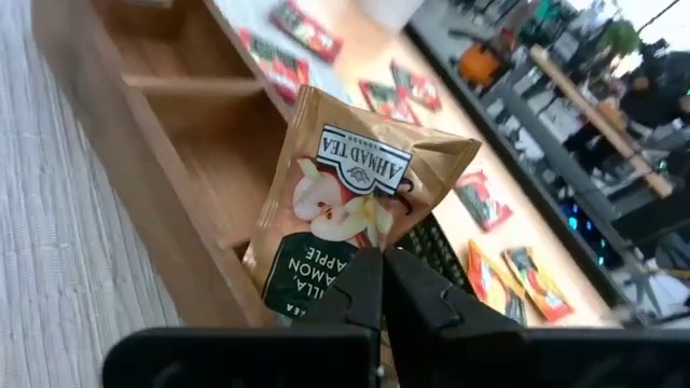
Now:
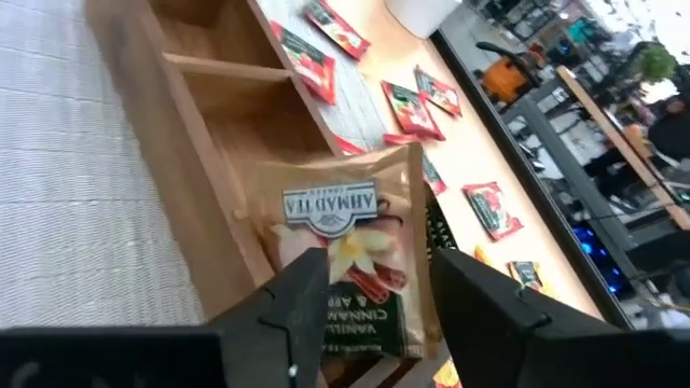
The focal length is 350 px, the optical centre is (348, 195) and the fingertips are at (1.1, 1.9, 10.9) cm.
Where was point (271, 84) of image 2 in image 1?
[243, 97]
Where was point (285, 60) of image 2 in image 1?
[256, 70]
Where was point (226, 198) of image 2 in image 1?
[206, 229]
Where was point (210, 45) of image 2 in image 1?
[176, 61]
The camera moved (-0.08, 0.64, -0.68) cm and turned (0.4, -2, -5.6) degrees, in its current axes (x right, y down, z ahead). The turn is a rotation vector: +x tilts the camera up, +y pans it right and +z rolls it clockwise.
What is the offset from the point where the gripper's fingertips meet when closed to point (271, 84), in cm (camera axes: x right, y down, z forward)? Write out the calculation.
Match in image 1: (243, 97)
Lens distortion: small
Without the rotation = (243, 97) rotated by (-0.4, 2, 5.6) degrees = (266, 91)
Shift in y = 91 - 84 = 7 px, too small to triangulate
Estimated depth ≈ 19.1 cm
Right of the camera = (x - centre x) * depth / focal length = (271 - 348) * 19.1 / 350 = -4.2 cm
Down from the camera = (y - centre y) * depth / focal length = (84 - 195) * 19.1 / 350 = -6.1 cm
Offset = (right, down, depth) - fingertips = (-4.2, -6.1, 19.1) - (1.1, 1.9, 10.9) = (-5.3, -8.0, 8.2) cm
If I closed now, would that point be between the fingertips? no
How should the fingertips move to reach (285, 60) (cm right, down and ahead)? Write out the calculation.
Match in image 1: (256, 70)
Lens distortion: small
Without the rotation = (256, 70) rotated by (-0.4, 2, 5.6) degrees = (281, 66)
Shift in y = 66 - 60 = 6 px, too small to triangulate
Estimated depth ≈ 19.7 cm
Right of the camera = (x - centre x) * depth / focal length = (285 - 348) * 19.7 / 350 = -3.5 cm
Down from the camera = (y - centre y) * depth / focal length = (60 - 195) * 19.7 / 350 = -7.6 cm
Offset = (right, down, depth) - fingertips = (-3.5, -7.6, 19.7) - (1.1, 1.9, 10.9) = (-4.6, -9.5, 8.8) cm
If I closed now, would that point be between the fingertips? no
